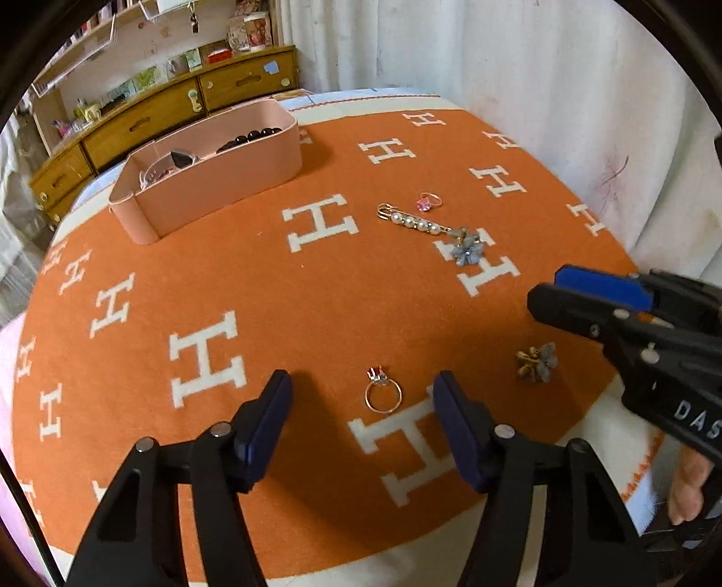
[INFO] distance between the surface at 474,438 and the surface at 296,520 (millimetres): 85
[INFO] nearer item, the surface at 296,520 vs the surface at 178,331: surface at 296,520
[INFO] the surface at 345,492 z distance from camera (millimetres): 100
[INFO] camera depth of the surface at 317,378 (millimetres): 127
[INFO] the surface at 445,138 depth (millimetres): 262
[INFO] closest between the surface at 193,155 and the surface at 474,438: surface at 474,438
